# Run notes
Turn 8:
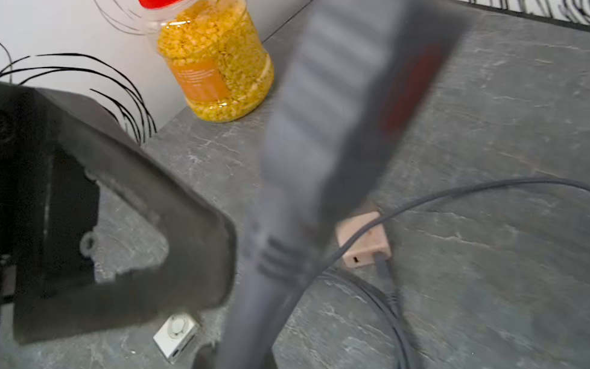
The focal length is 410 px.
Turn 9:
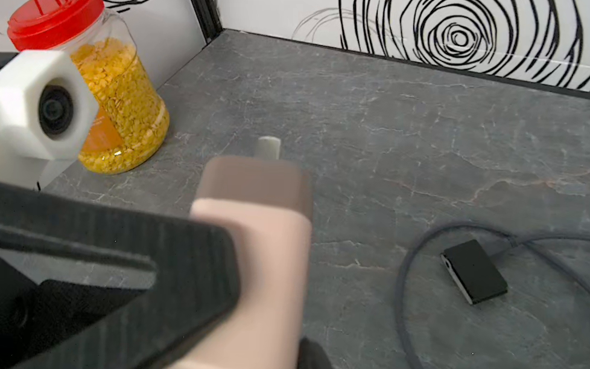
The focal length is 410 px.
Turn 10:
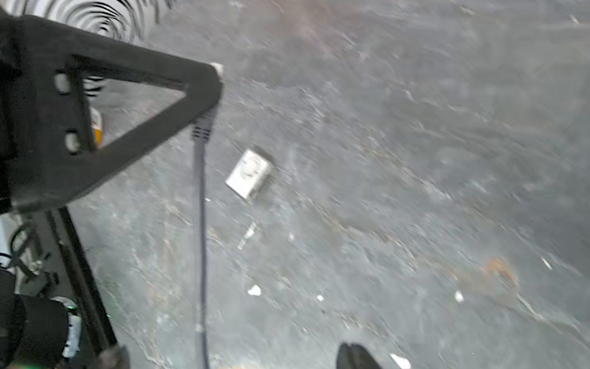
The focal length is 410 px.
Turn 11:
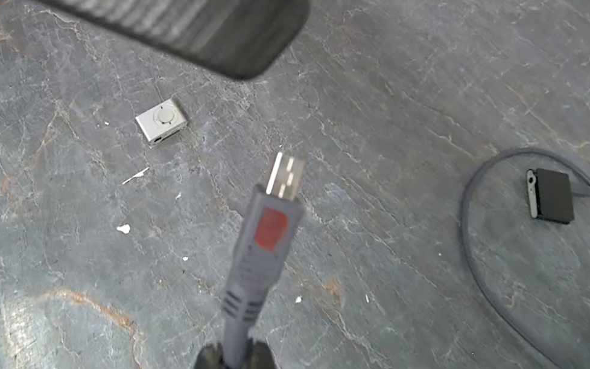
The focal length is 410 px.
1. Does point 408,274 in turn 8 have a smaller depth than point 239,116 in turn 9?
yep
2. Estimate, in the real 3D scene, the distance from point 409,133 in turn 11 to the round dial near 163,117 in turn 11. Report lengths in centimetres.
about 23.0 cm
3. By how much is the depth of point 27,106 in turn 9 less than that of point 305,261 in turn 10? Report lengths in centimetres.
20.9 cm
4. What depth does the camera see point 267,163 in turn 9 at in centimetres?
about 9.6 cm
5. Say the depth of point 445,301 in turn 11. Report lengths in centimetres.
about 34.5 cm
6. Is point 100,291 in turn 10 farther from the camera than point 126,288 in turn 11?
yep
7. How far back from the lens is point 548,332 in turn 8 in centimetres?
about 32.4 cm
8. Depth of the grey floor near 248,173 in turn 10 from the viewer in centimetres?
about 36.9 cm
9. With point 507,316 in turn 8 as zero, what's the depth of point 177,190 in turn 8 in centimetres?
about -25.4 cm
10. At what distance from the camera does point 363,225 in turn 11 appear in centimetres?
about 35.6 cm
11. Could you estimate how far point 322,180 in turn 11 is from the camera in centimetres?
about 36.5 cm
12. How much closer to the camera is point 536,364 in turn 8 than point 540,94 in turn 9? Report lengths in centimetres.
14.5 cm
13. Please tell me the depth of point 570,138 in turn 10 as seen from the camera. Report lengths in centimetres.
about 29.3 cm
